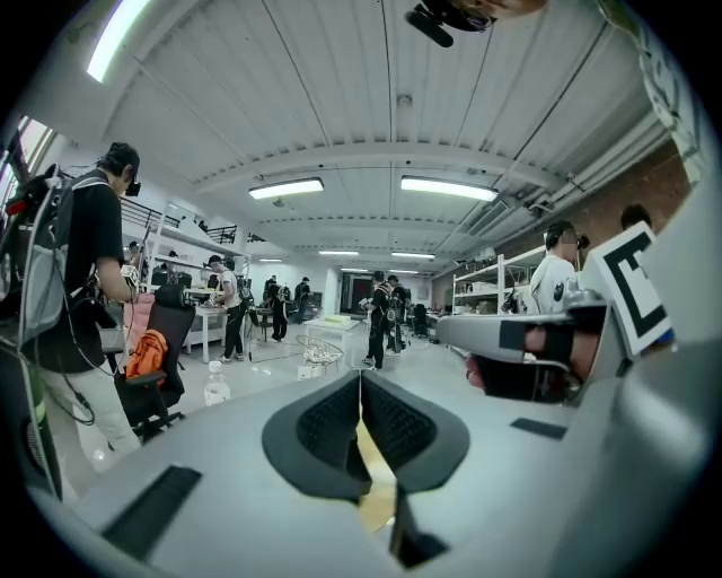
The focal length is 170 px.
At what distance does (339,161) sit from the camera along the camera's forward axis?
5.797 ft

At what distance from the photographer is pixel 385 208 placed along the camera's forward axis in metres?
3.138

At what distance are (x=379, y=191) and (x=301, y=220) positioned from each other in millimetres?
2126

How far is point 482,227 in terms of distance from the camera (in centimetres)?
285.2

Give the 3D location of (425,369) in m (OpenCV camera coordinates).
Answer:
(1.188, 1.499, 2.860)

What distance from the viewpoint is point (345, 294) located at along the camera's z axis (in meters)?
5.269

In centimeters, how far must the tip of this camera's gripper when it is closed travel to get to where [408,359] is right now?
373.1

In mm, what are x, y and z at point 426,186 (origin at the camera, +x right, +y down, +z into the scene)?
(808, -1260, 1842)

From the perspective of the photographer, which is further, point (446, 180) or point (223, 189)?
point (223, 189)

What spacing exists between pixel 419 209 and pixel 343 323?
2.530 meters

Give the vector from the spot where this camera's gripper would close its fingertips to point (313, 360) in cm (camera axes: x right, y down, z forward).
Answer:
(-51.2, 69.7, 154.7)

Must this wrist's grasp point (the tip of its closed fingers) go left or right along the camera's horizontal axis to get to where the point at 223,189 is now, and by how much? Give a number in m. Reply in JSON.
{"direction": "left", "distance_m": 2.598}

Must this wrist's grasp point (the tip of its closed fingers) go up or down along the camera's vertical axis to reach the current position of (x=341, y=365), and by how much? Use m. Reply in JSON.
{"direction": "down", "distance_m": 0.924}

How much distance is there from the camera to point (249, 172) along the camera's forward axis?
1873 millimetres

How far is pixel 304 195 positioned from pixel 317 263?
2.215 m

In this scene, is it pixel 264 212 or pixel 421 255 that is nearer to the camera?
pixel 264 212

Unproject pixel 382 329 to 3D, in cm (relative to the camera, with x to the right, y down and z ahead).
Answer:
(34.3, 64.6, 265.9)

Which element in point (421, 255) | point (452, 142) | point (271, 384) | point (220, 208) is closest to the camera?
point (452, 142)

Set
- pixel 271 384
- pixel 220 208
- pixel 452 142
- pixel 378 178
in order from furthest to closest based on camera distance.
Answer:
pixel 220 208 > pixel 378 178 > pixel 271 384 > pixel 452 142

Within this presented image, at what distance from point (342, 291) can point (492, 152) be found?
480.2cm

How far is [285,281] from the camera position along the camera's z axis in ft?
15.798

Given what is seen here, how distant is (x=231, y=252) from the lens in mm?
2951

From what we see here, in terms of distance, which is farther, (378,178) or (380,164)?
(378,178)

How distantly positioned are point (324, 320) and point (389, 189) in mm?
2340

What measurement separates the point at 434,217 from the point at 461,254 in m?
2.037

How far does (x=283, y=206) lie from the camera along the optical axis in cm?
252.1

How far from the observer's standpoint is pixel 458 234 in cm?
347.7
